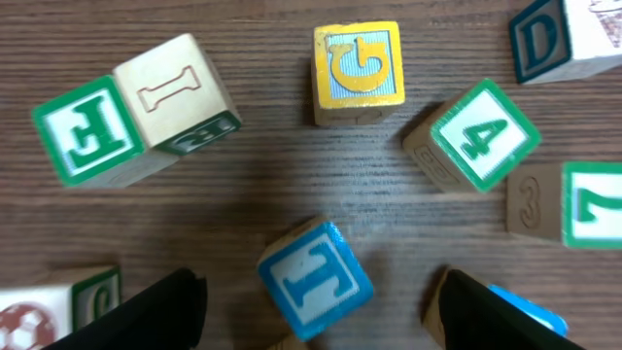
1. Gripper's trailing side when heading for the green-bordered cube at <565, 194>, camera view: left or right?
left
2. After trading the spots of the blue-faced cube at <318, 283> and the green-bordered cube at <565, 194>, which way would the blue-faced cube at <318, 283> have moved in the picture, left or right?
right
